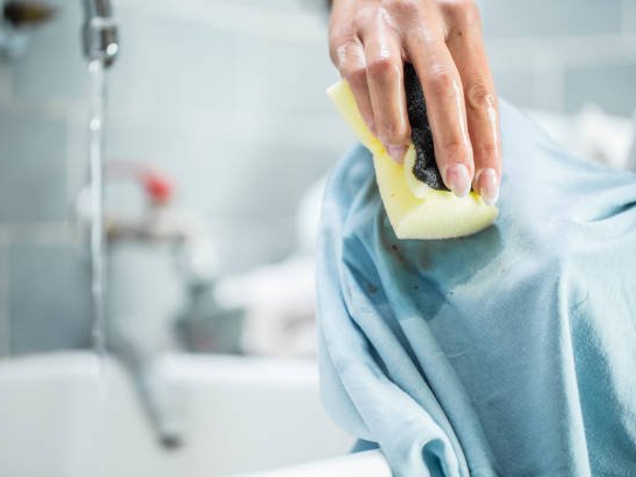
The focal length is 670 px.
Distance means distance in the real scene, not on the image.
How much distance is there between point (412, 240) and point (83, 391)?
23.4 inches

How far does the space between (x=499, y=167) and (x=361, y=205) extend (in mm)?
110

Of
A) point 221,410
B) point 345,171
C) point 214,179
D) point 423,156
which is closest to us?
point 423,156

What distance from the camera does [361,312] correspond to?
0.40 m

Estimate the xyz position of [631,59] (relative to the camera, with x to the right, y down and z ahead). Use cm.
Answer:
(66, -38, 141)

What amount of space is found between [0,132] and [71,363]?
1.06ft

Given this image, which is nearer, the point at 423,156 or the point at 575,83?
the point at 423,156

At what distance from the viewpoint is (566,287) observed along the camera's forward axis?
1.18 feet

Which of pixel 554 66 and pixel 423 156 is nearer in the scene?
pixel 423 156

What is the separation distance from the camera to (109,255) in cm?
92

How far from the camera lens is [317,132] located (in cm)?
139

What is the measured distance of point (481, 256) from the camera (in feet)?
1.30

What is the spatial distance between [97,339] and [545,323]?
0.54m

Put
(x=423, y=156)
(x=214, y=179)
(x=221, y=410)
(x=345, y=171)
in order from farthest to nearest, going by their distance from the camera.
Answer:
1. (x=214, y=179)
2. (x=221, y=410)
3. (x=345, y=171)
4. (x=423, y=156)

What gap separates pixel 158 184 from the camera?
933mm

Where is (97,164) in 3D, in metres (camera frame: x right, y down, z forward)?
(-0.27, -0.09, 0.81)

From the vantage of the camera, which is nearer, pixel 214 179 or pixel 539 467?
pixel 539 467

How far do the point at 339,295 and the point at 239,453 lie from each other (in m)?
0.48

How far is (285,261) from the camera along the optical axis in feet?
4.43

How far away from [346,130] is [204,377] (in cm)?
73

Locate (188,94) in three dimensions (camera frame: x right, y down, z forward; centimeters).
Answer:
(-22, -25, 115)

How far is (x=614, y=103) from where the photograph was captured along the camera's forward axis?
4.71 ft

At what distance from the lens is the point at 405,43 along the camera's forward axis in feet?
1.27
